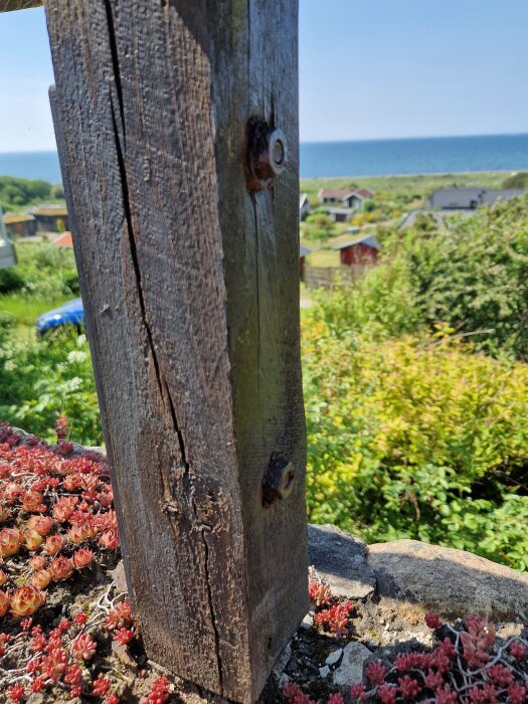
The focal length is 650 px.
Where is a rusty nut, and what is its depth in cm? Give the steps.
Pixel: (278, 480)
Endpoints: (270, 503), (286, 460)
Size in the image = sqrt((286 - 270)**2 + (503 - 460)**2) = 46 px
Actual size ~ 3.4 cm
Distance from the camera = focal length * actual size / size in the image = 650 * 3.4 / 46 = 48.0 cm
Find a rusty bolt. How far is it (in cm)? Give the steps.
Pixel: (265, 155)
Endpoints: (261, 189), (267, 124)
Size in the image = sqrt((267 - 261)**2 + (189 - 124)**2) = 65 px
Actual size ~ 4.6 cm
Distance from the camera = focal length * actual size / size in the image = 650 * 4.6 / 65 = 46.0 cm
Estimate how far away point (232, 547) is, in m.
0.471
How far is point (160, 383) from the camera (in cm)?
46.5
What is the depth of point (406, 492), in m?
0.620
